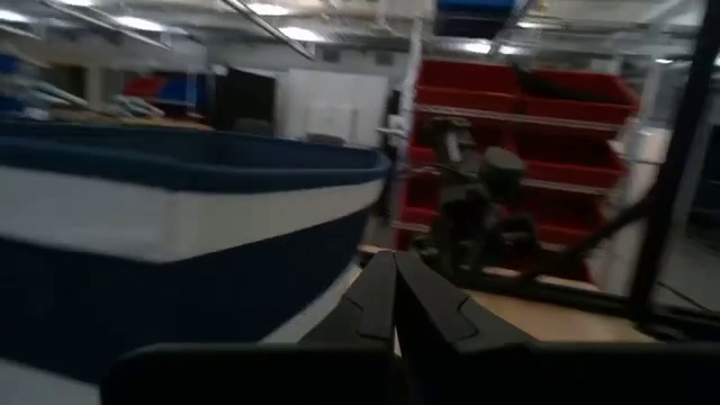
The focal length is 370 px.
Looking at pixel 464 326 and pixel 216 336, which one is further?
pixel 216 336

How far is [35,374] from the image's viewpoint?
6.19 inches

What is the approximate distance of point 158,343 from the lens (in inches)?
5.56

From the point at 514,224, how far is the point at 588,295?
14.23 inches

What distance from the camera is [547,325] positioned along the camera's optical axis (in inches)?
24.29

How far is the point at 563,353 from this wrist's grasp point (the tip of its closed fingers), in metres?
0.075

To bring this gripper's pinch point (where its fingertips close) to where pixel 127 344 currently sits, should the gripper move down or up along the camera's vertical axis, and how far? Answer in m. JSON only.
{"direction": "down", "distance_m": 0.036}

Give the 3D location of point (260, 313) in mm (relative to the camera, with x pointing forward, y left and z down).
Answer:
(191, 54, 57)

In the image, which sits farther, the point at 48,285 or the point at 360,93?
the point at 360,93

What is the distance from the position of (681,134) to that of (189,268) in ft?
2.535

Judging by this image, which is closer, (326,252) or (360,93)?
(326,252)

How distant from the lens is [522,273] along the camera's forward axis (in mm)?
749

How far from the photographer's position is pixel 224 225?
144mm

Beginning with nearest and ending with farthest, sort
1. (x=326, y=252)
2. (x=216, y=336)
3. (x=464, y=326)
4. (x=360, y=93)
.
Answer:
1. (x=464, y=326)
2. (x=216, y=336)
3. (x=326, y=252)
4. (x=360, y=93)

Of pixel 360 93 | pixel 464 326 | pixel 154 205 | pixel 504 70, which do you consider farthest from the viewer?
pixel 360 93

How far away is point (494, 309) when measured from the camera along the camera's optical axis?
65.2 centimetres

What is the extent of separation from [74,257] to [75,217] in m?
0.016

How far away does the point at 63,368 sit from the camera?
15.3 centimetres

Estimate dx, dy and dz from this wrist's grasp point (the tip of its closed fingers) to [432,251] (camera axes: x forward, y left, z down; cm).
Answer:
(50.0, -10.6, 5.8)

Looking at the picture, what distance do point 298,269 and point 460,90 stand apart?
2125mm

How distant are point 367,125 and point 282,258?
4186 mm

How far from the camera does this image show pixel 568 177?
2010 millimetres

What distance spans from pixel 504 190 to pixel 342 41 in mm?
4560

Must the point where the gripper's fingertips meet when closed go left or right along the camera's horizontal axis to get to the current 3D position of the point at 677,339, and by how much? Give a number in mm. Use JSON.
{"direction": "right", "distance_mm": 549}

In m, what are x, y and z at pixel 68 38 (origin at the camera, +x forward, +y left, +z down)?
(4.580, 3.746, -2.116)

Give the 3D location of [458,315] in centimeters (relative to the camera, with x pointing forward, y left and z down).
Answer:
(6.7, -1.8, 2.0)

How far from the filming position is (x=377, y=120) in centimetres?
423.3
